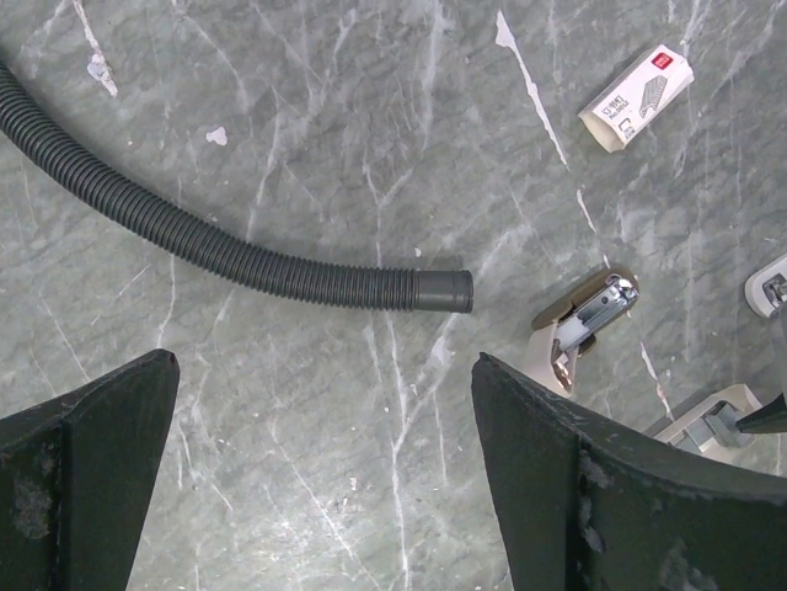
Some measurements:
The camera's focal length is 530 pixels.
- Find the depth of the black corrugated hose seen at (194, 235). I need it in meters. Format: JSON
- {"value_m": 0.296}
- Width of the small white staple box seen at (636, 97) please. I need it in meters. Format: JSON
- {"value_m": 0.031}
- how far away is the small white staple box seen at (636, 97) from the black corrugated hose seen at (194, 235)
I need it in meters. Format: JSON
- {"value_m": 0.255}
